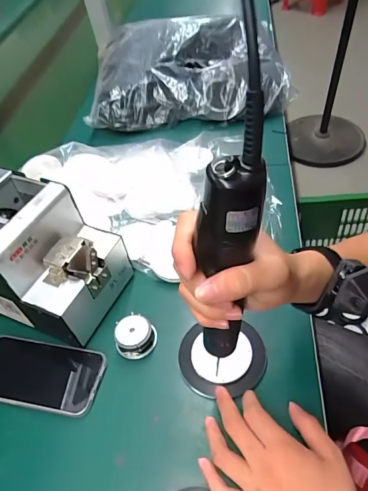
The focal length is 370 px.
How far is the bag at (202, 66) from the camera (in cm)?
79.3
